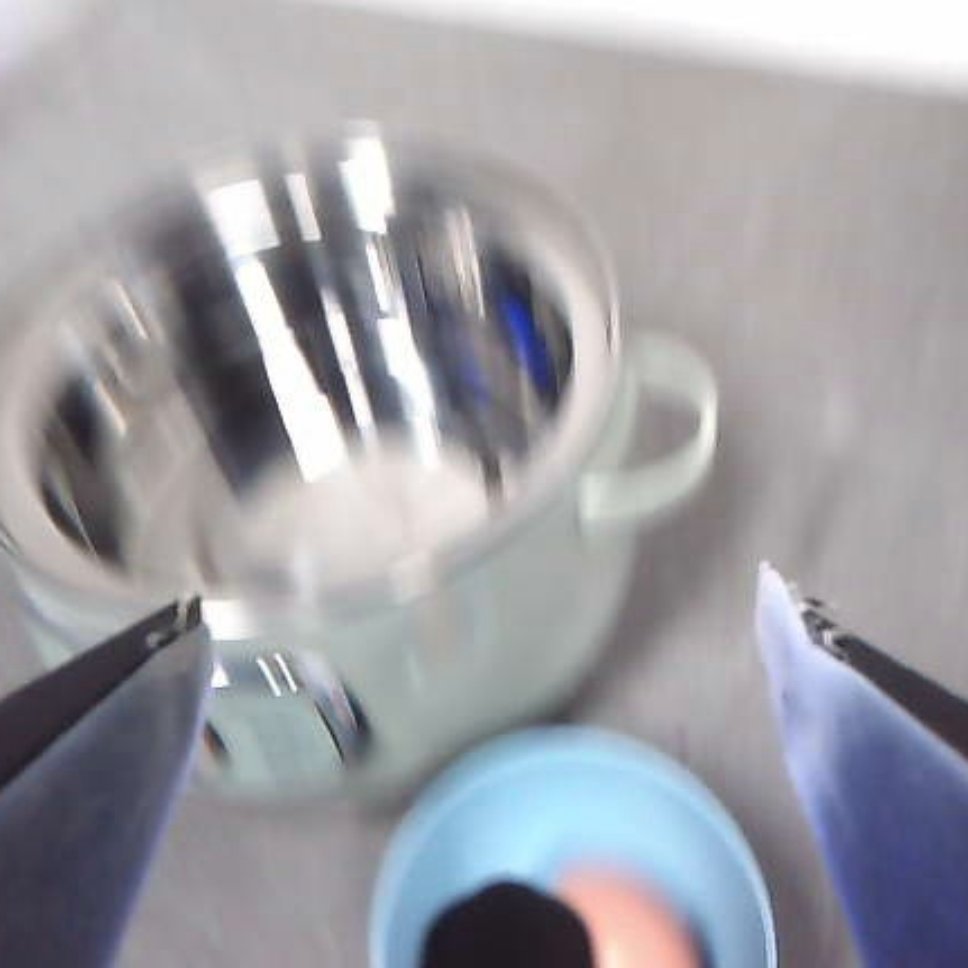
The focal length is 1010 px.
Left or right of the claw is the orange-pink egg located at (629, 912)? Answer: Relative to my fingers, the orange-pink egg located at (629, 912) is on my right.
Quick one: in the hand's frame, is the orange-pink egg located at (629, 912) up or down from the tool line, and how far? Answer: In the tool frame, the vertical correction needed to align with the orange-pink egg located at (629, 912) is 19.0 centimetres down.
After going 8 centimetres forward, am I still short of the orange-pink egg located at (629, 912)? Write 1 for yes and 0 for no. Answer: 1
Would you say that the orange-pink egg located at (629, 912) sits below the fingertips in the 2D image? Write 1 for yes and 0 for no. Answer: 1.
